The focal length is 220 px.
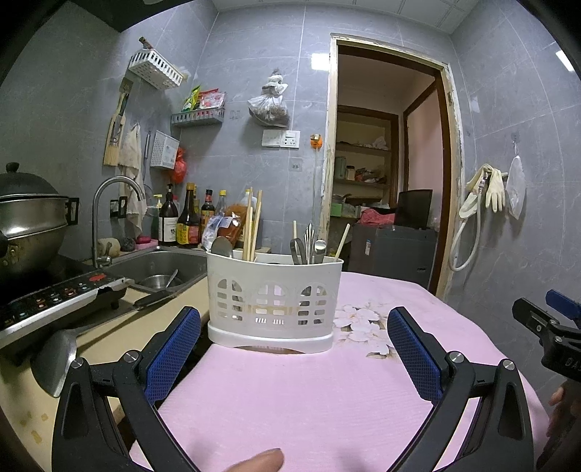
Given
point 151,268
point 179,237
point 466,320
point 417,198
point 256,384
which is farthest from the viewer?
point 417,198

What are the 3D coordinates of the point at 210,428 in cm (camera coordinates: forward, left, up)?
(13.9, 7.2, -16.3)

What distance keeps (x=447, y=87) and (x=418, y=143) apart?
808 millimetres

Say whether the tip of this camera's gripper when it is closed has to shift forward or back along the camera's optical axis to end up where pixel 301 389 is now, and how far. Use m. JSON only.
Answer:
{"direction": "forward", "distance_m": 0.078}

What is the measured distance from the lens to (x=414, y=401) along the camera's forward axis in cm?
17.6

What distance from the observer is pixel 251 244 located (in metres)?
0.329

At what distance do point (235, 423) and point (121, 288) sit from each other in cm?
27.9

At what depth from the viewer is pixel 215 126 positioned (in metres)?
0.945

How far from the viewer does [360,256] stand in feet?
5.201

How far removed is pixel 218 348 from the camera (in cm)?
27.1

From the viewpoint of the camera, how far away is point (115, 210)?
62.2 centimetres

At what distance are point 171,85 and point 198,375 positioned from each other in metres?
1.015

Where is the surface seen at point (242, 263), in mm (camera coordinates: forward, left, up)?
(265, 60, -22)

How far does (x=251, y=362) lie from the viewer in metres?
0.252

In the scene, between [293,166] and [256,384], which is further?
[293,166]

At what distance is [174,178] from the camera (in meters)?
0.917

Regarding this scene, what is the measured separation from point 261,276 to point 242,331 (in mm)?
83

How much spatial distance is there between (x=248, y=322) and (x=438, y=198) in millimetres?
1545

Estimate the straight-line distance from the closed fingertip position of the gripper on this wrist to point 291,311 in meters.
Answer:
0.152

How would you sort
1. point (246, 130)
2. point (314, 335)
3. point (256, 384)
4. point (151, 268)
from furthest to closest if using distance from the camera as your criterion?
point (246, 130) → point (151, 268) → point (314, 335) → point (256, 384)

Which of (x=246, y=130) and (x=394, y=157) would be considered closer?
(x=246, y=130)

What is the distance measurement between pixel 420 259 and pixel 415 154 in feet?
3.330

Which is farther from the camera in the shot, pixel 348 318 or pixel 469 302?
pixel 469 302

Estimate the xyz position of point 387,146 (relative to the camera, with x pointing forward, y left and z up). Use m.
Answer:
(2.048, -1.020, 1.043)

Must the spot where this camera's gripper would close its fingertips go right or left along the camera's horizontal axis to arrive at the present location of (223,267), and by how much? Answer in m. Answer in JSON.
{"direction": "left", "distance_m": 0.086}

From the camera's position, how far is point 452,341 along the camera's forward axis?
0.949 feet

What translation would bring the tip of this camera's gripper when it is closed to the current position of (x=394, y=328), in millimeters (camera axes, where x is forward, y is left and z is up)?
(-31, -52, -8)
